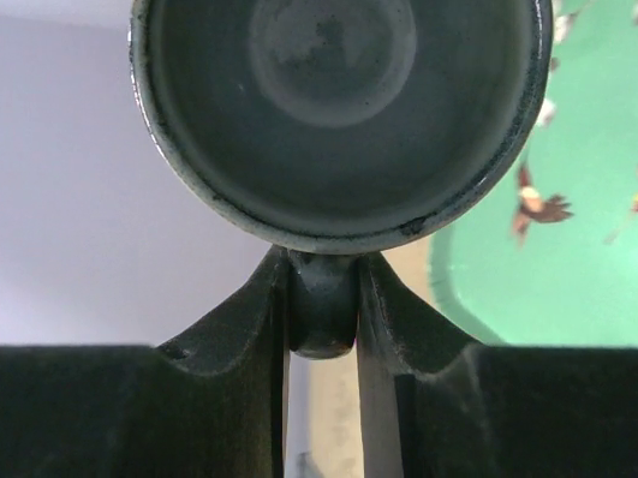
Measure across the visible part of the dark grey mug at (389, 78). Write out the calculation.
Actual size: about 7.6 cm
Opposite edges: (133, 78), (544, 78)
Size in the image = 544 - 133 = 411 px
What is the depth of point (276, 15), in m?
0.110
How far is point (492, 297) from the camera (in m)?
0.390
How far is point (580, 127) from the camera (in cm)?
30.7
